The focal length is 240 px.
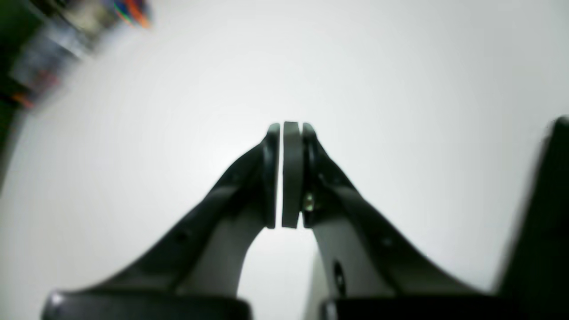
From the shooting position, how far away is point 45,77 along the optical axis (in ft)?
1.675

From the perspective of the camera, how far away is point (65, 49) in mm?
512

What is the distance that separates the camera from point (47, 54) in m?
0.510

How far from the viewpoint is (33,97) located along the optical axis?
515 mm

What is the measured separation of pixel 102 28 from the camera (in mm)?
486

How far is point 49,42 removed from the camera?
1.683ft
